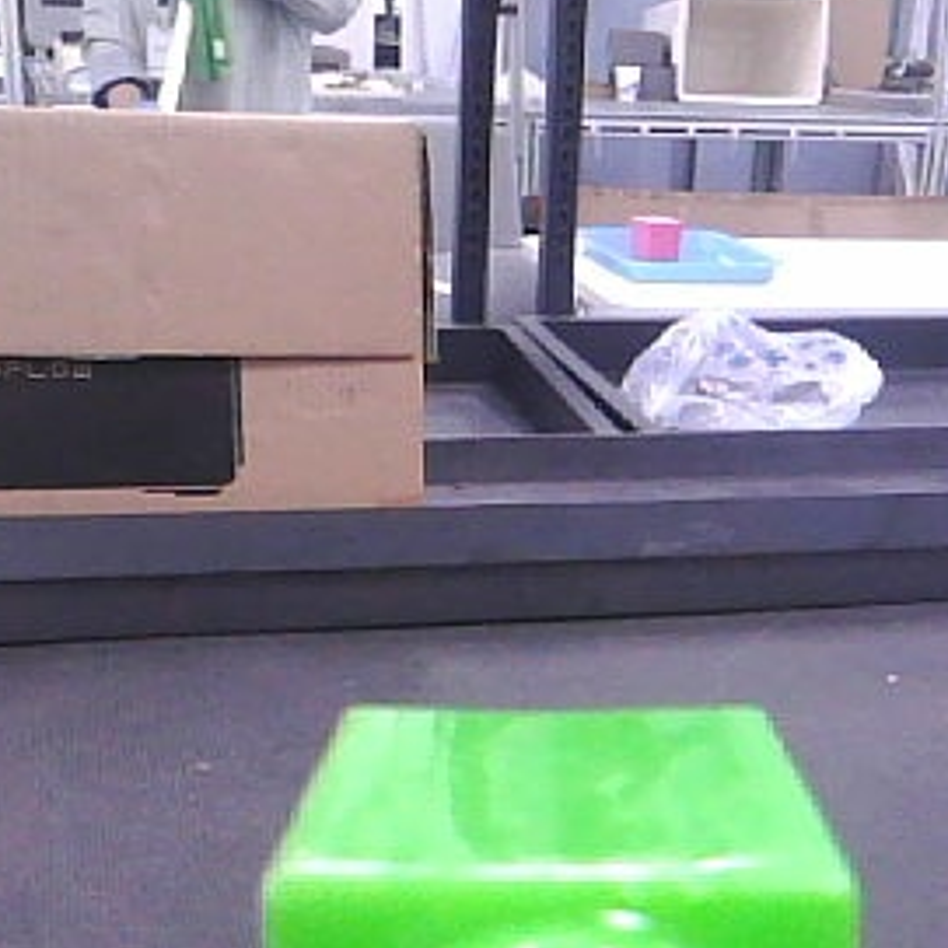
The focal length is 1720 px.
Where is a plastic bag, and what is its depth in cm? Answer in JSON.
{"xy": [718, 372], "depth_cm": 174.6}
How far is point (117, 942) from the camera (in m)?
0.69
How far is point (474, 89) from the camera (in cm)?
184.4
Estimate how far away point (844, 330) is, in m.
2.01
